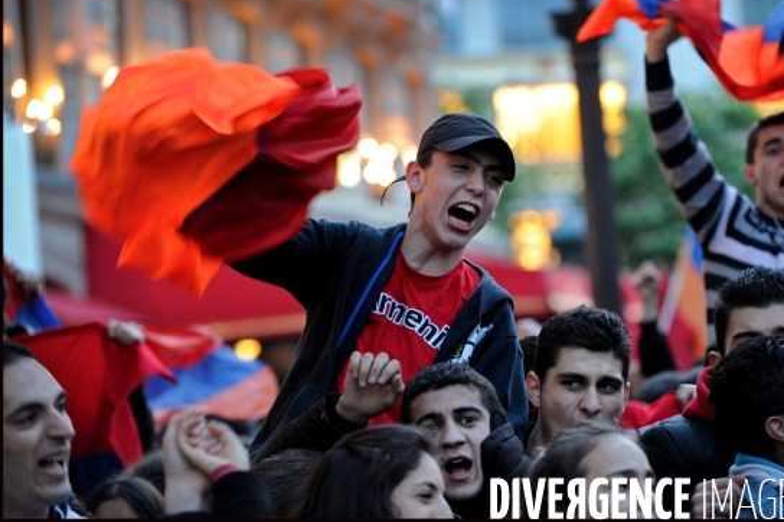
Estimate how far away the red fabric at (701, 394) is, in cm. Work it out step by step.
Edges: (710, 365), (709, 421)
Real span ≈ 18.3 cm
Span in the image = √((710 − 709)² + (421 − 365)²) = 56 px
Focal length ≈ 1480 px
Depth = focal length × real span ÷ span in the image = 1480 × 18.3 ÷ 56 = 483.6 cm
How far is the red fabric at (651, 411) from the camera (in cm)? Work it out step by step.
Edges: (619, 421), (679, 401)
Real span ≈ 25.2 cm
Span in the image = √((679 − 619)² + (421 − 401)²) = 63 px
Depth = focal length × real span ÷ span in the image = 1480 × 25.2 ÷ 63 = 592.0 cm
